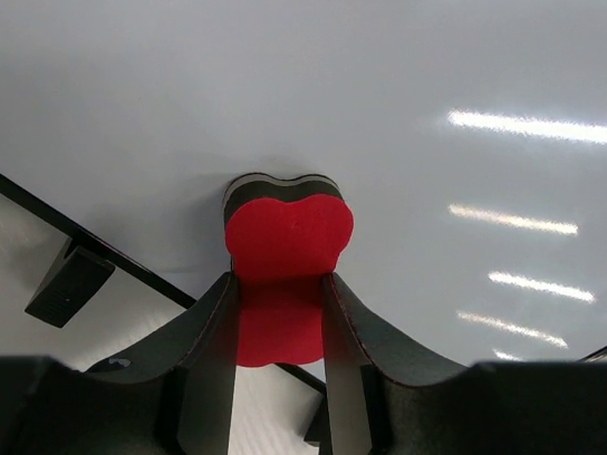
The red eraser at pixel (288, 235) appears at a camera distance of 13.2 centimeters.
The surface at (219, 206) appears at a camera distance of 14.2 centimeters.
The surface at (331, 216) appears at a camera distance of 13.1 centimeters.
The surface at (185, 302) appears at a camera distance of 16.3 centimeters.
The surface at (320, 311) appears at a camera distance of 14.8 centimeters.
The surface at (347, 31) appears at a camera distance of 11.8 centimeters.
